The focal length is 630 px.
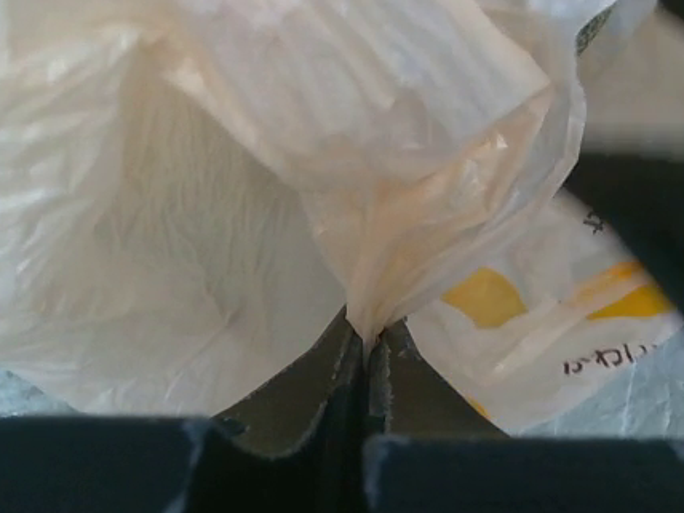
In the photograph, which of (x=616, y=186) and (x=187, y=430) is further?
(x=616, y=186)

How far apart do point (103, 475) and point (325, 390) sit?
0.060m

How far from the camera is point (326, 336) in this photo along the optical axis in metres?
0.120

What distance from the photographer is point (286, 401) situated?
88mm

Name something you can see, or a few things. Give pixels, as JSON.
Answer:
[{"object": "bag", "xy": [288, 91]}]

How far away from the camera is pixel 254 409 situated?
0.085m

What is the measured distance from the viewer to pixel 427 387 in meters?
0.092

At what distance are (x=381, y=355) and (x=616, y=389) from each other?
0.307 meters

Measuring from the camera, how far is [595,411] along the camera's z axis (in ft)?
1.180

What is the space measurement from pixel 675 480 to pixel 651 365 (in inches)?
15.26

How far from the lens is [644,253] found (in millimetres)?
150

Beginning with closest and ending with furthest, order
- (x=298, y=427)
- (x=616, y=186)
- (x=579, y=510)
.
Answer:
(x=579, y=510)
(x=298, y=427)
(x=616, y=186)

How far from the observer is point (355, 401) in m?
0.091

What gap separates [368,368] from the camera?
4.14 inches

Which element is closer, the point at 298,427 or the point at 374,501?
the point at 374,501

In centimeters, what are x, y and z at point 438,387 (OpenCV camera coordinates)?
(1.4, 1.9, 9.2)

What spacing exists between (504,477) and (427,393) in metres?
0.059

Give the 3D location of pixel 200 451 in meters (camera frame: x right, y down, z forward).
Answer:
(-0.008, 0.011, 0.037)
